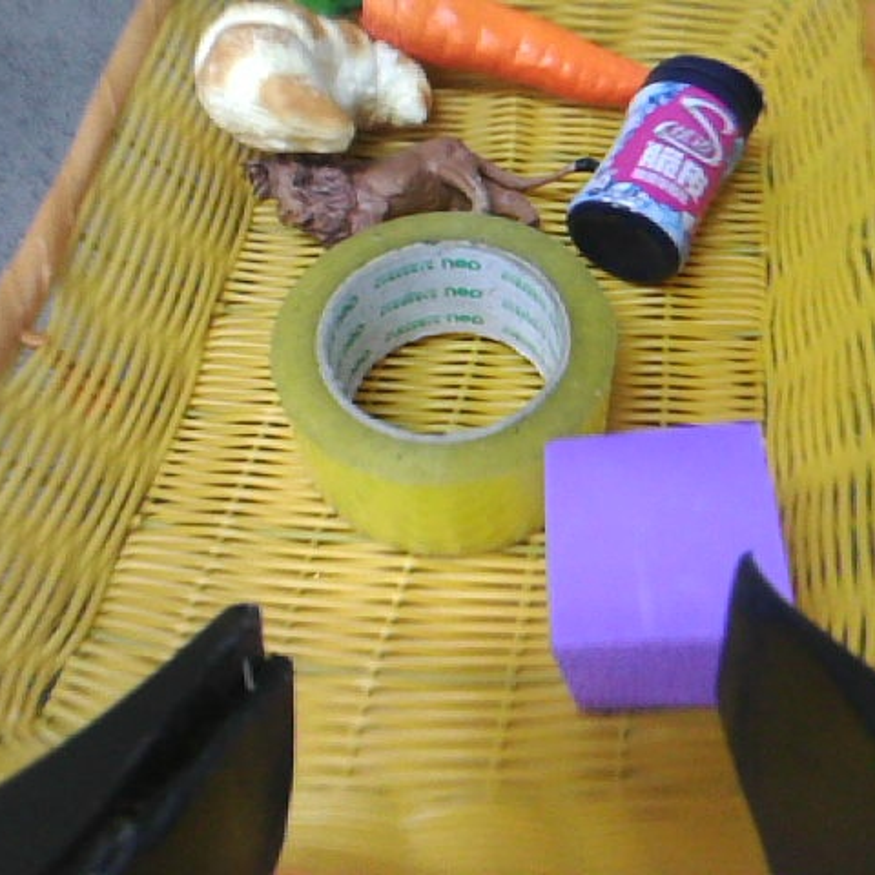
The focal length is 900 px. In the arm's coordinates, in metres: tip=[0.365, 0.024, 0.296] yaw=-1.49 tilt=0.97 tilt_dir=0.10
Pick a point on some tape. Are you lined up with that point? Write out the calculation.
Tape: at (447, 380)
Going straight down, the gripper lands at: (522, 843)
Offset right in the picture: about -0.024 m
Offset up in the picture: about 0.166 m
Picture right, in the arm's axes = (cos(yaw), sin(yaw)) = (cos(-1.49), sin(-1.49)) = (0.081, -0.997)
Picture up, in the arm's axes = (-sin(yaw), cos(yaw)) = (0.997, 0.081)
Move = offset right * picture right + offset up * picture up = -0.024 * (0.081, -0.997) + 0.166 * (0.997, 0.081) = (0.164, 0.037) m
Target = tip + move = (0.365, 0.024) + (0.164, 0.037) = (0.529, 0.061) m
Length of the move = sqrt(0.164^2 + 0.037^2) = 0.168 m
Lined up (within 0.02 m)? 0.168 >= 0.02, so no
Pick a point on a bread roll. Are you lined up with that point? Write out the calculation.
Bread roll: at (307, 77)
Going straight down, the gripper lands at: (522, 843)
Offset right in the picture: about -0.069 m
Offset up in the picture: about 0.249 m
Picture right, in the arm's axes = (cos(yaw), sin(yaw)) = (cos(-1.49), sin(-1.49)) = (0.081, -0.997)
Picture up, in the arm's axes = (-sin(yaw), cos(yaw)) = (0.997, 0.081)
Move = offset right * picture right + offset up * picture up = -0.069 * (0.081, -0.997) + 0.249 * (0.997, 0.081) = (0.243, 0.089) m
Target = tip + move = (0.365, 0.024) + (0.243, 0.089) = (0.608, 0.113) m
Length of the move = sqrt(0.243^2 + 0.089^2) = 0.259 m
Lined up (within 0.02 m)? 0.259 >= 0.02, so no
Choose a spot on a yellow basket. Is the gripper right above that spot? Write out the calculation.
Yellow basket: at (86, 476)
Going straight down, the gripper lands at: (522, 843)
Offset right in the picture: about -0.139 m
Offset up in the picture: about 0.116 m
Picture right, in the arm's axes = (cos(yaw), sin(yaw)) = (cos(-1.49), sin(-1.49)) = (0.081, -0.997)
Picture up, in the arm's axes = (-sin(yaw), cos(yaw)) = (0.997, 0.081)
Move = offset right * picture right + offset up * picture up = -0.139 * (0.081, -0.997) + 0.116 * (0.997, 0.081) = (0.104, 0.148) m
Target = tip + move = (0.365, 0.024) + (0.104, 0.148) = (0.469, 0.172) m
Length of the move = sqrt(0.104^2 + 0.148^2) = 0.181 m
Lined up (within 0.02 m)? 0.181 >= 0.02, so no
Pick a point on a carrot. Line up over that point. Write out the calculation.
Carrot: at (505, 48)
Going straight down, the gripper lands at: (522, 843)
Offset right in the picture: about 0.004 m
Offset up in the picture: about 0.311 m
Picture right, in the arm's axes = (cos(yaw), sin(yaw)) = (cos(-1.49), sin(-1.49)) = (0.081, -0.997)
Picture up, in the arm's axes = (-sin(yaw), cos(yaw)) = (0.997, 0.081)
Move = offset right * picture right + offset up * picture up = 0.004 * (0.081, -0.997) + 0.311 * (0.997, 0.081) = (0.310, 0.021) m
Target = tip + move = (0.365, 0.024) + (0.310, 0.021) = (0.675, 0.045) m
Length of the move = sqrt(0.310^2 + 0.021^2) = 0.311 m
Already lined up (within 0.02 m)? 0.311 >= 0.02, so no
